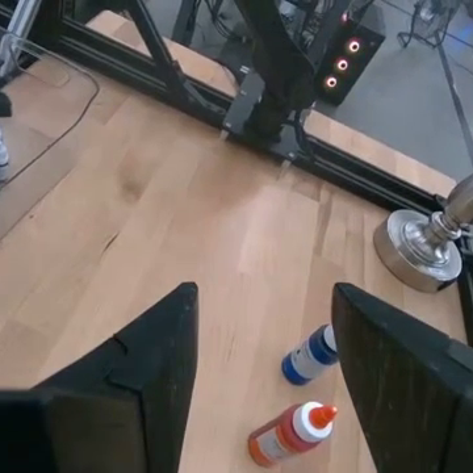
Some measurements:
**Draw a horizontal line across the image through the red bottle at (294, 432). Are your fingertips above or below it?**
Above

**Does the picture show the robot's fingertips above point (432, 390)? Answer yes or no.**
Yes

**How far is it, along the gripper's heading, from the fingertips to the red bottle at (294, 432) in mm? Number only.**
159

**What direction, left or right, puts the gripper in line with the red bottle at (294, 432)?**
right

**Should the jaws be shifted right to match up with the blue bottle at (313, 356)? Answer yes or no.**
Yes

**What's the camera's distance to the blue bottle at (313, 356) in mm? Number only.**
406

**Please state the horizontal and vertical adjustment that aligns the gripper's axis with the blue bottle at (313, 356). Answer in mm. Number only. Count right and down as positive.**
[81, 196]

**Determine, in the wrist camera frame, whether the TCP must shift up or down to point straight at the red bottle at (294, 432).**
down

